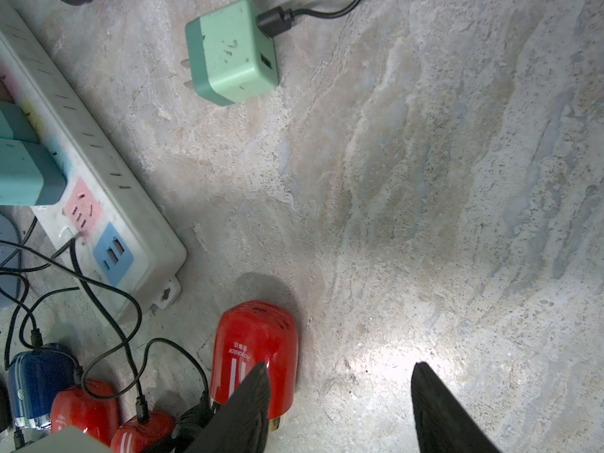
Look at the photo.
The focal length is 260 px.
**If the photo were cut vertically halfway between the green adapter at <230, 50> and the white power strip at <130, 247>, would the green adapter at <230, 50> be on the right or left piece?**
Right.

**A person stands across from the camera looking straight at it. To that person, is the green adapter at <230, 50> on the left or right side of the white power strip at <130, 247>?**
Left.

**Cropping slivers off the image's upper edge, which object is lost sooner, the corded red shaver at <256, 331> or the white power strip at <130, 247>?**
The white power strip.

